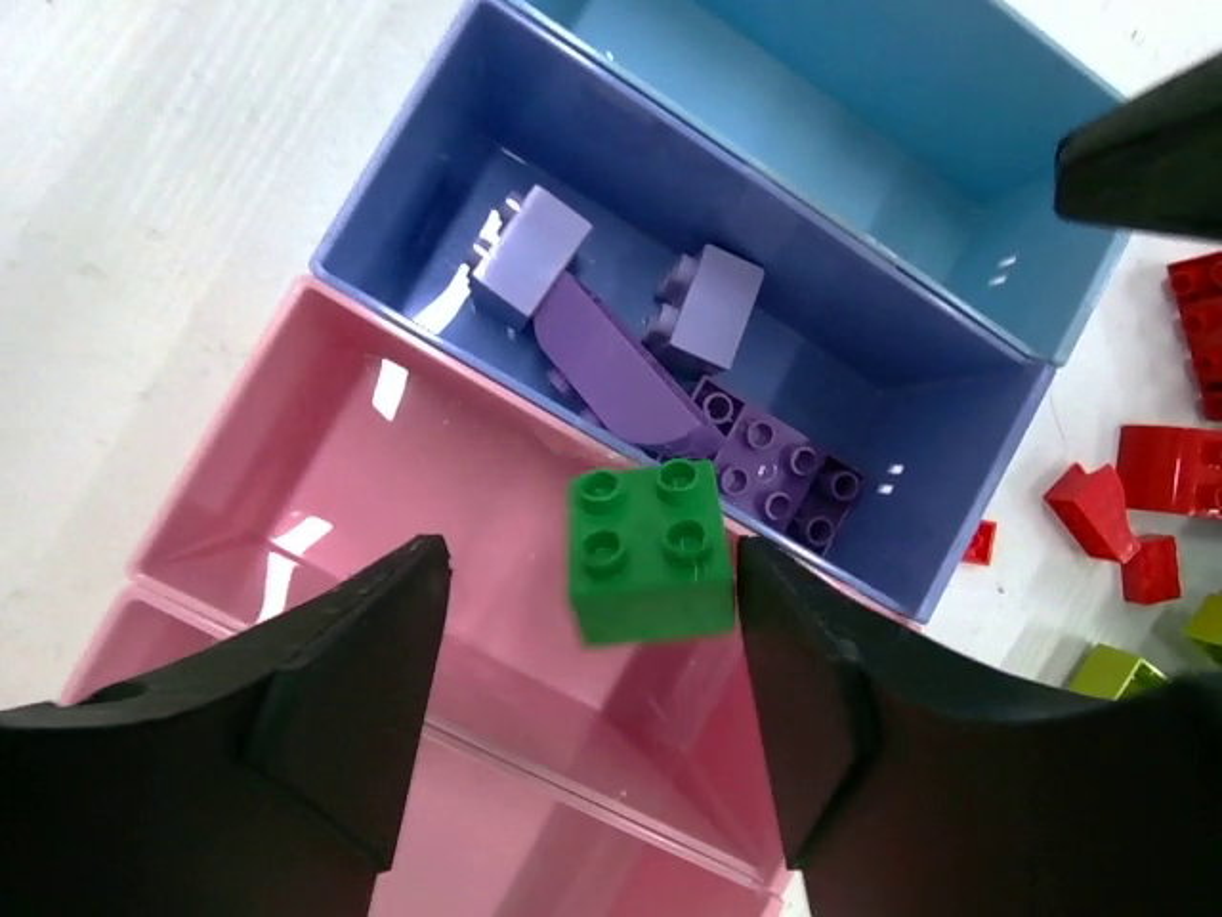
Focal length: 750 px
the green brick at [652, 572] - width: 3 centimeters
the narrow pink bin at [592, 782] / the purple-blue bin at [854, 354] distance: 15 centimeters
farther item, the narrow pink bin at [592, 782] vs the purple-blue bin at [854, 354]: the purple-blue bin
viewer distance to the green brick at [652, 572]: 14 centimeters
